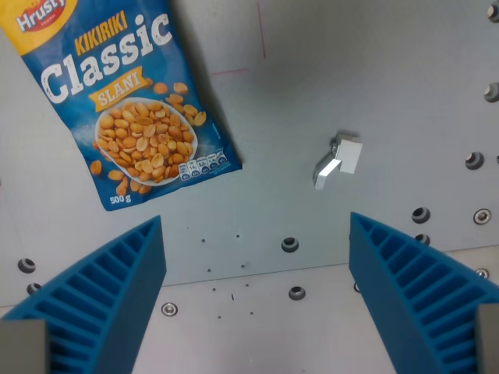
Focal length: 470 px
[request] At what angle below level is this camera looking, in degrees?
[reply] 69
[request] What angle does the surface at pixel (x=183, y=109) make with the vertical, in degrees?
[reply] 73
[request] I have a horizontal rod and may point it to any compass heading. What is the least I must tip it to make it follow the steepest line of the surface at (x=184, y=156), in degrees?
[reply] 7
